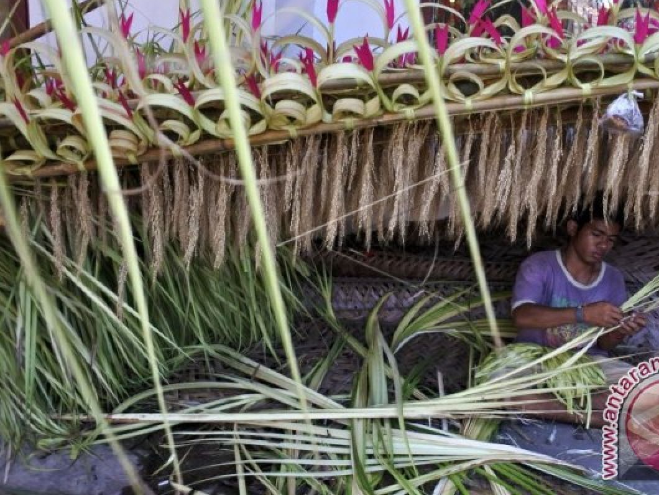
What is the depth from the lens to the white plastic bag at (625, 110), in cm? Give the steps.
Edges: (633, 90), (633, 134)
Physical size across the line of sight: about 6.8 cm
Apparent size = 134 - 90 = 44 px
Focal length: about 600 px
Distance from the camera = focal length * physical size / apparent size = 600 * 6.8 / 44 = 92.7 cm
